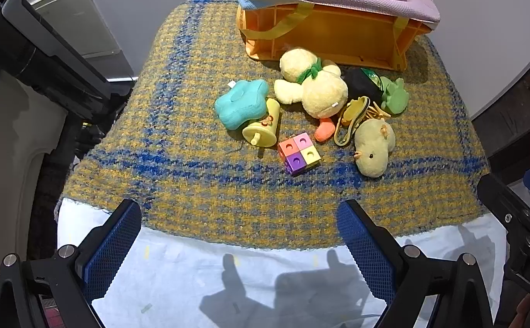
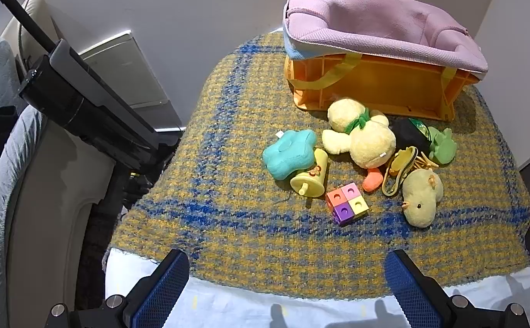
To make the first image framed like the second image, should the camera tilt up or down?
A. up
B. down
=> A. up
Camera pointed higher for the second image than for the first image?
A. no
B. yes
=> B. yes
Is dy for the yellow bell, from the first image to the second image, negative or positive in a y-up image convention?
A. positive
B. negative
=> B. negative
